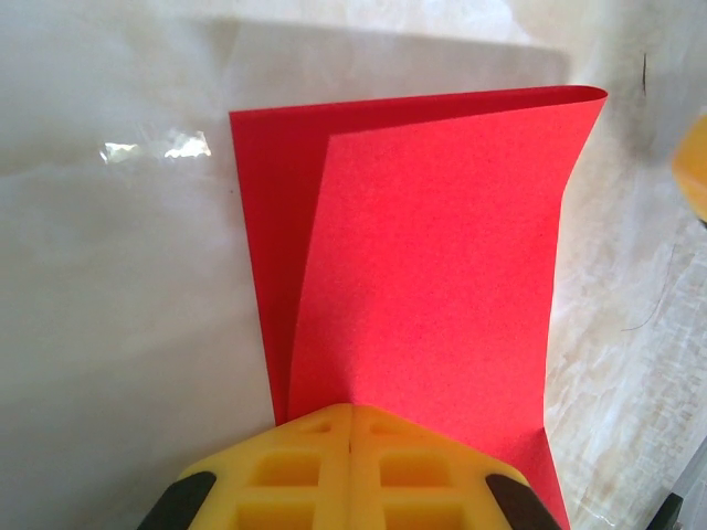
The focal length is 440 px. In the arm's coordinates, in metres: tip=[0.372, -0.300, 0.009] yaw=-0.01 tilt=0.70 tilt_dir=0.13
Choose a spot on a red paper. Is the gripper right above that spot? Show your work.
Red paper: pixel (405, 295)
Going straight down, the gripper lands at: (347, 424)
Gap right in the picture ≈ 0.014 m
Gap up in the picture ≈ 0.027 m
Picture right, in the arm's axes = (cos(yaw), sin(yaw)) = (cos(-0.01), sin(-0.01)) = (1.000, -0.010)
Picture up, in the arm's axes = (-sin(yaw), cos(yaw)) = (0.010, 1.000)
Move = gap right · picture right + gap up · picture up = 0.014 · (1.000, -0.010) + 0.027 · (0.010, 1.000) = (0.014, 0.027) m
Goal = tip + move = (0.372, -0.300) + (0.014, 0.027) = (0.386, -0.273) m
Distance to move = √(0.014² + 0.027²) = 0.030 m
Lined up (within 0.02 m)? 0.030 ≥ 0.02, so no
